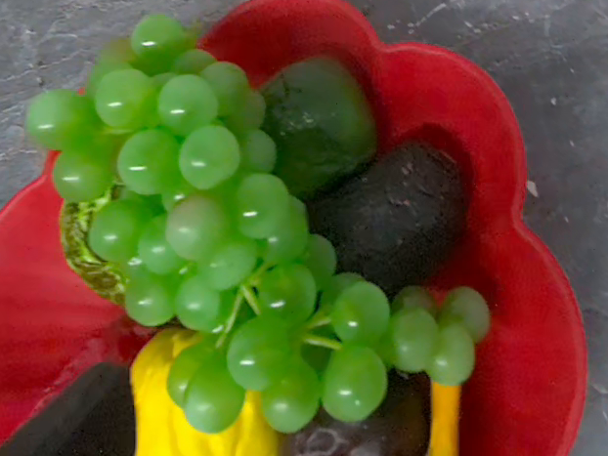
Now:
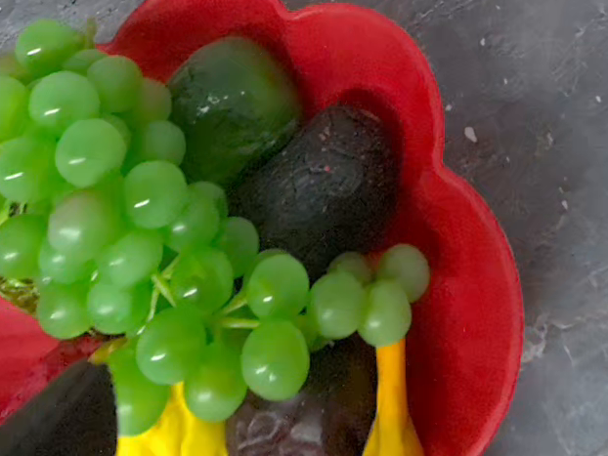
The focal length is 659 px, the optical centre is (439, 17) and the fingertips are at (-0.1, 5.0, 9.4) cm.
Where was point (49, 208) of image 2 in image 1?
[162, 202]
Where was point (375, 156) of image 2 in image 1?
[451, 198]
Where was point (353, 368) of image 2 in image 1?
[407, 399]
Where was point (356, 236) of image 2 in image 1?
[420, 270]
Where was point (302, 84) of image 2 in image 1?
[381, 113]
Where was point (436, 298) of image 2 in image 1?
[492, 345]
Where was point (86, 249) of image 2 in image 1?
[198, 249]
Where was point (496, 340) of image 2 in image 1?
[555, 398]
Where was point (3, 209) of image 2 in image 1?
[107, 191]
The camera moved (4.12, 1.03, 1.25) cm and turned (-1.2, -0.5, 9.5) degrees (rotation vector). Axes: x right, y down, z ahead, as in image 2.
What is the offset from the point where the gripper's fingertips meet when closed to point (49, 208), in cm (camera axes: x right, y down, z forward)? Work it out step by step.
Match in image 1: (162, 202)
Lens distortion: small
With the camera's turn undone = (162, 202) rotated by (1.2, 0.5, -9.5) degrees = (203, 229)
Shift in x = 203 - 49 = 154 px
Pixels from centre = 203 - 439 = -236 px
Depth = (focal length · move right - pixels from centre · move ahead) / shift = (659 · 4.12 - (-236) · 1.25) / 154 = (2715.08 - (-295)) / 154 = 3010.08 / 154 = 19.5 cm
Right of the camera ≈ -11.5 cm
Down from the camera ≈ 5.3 cm
From the fingertips = (right, down, depth) - fingertips = (-11.5, 5.3, 19.5) - (-0.1, 5.0, 9.4) = (-11.4, 0.3, 10.1) cm
Between the fingers? no
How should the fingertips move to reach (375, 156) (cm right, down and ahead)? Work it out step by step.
Match in image 1: (451, 198)
Lens distortion: small
With the camera's turn undone = (451, 198) rotated by (1.2, 0.5, -9.5) degrees = (485, 178)
Shift in x = 485 - 375 = 110 px
Pixels from centre = 485 - 439 = 46 px
Depth = (focal length · move right - pixels from centre · move ahead) / shift = (659 · 4.12 - 46 · 1.25) / 110 = (2715.08 - 57.5) / 110 = 2657.58 / 110 = 24.2 cm
Right of the camera ≈ -2.3 cm
Down from the camera ≈ 4.8 cm
From the fingertips = (right, down, depth) - fingertips = (-2.3, 4.8, 24.2) - (-0.1, 5.0, 9.4) = (-2.2, -0.2, 14.8) cm
Between the fingers? no
